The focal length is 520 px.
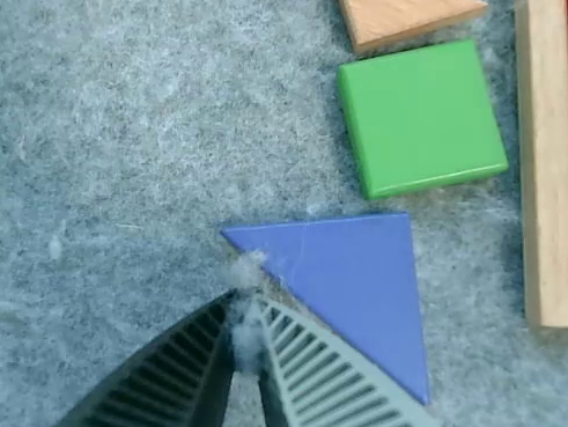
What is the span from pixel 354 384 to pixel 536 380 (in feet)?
0.212

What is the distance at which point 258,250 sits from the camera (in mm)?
129

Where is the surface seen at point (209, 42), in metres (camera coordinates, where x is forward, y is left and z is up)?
(0.146, 0.021, 0.048)

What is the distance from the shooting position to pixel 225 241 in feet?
0.457

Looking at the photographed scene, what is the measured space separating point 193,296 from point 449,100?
82 mm

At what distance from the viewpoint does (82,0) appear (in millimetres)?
151

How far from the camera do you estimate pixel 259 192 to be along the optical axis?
14.0cm

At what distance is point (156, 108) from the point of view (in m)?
0.145

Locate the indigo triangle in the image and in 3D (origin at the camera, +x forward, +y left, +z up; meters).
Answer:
[356, 281], at (0.127, -0.018, -0.017)

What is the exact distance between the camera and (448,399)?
13.1cm

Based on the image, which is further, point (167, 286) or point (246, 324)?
point (167, 286)

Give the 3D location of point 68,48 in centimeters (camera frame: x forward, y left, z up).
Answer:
(14.9, 6.2, 4.7)

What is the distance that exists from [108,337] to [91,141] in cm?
5.4

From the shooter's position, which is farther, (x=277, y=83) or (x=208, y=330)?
(x=277, y=83)

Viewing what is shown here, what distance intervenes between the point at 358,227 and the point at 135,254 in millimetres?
60

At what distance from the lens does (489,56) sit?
141 mm

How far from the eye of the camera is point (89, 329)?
13.8 cm

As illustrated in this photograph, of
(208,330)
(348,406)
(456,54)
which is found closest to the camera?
(348,406)
